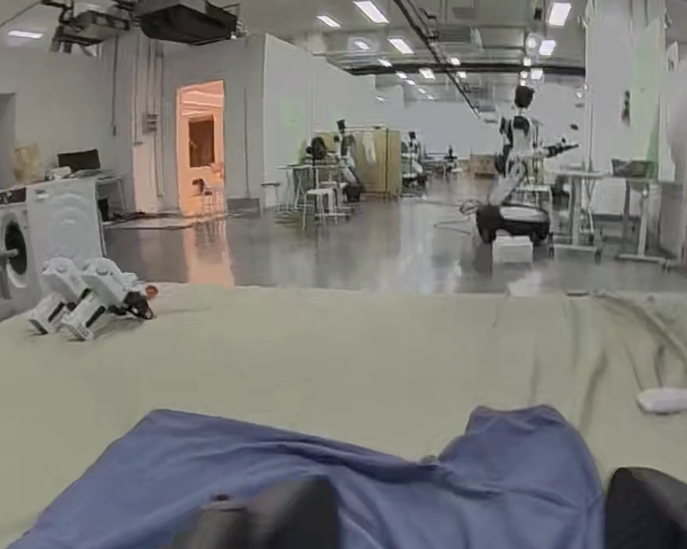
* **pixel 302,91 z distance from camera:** 7.59 metres.
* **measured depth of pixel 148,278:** 3.84 metres.
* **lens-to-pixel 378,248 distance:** 4.36 metres.
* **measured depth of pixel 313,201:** 6.59 metres.
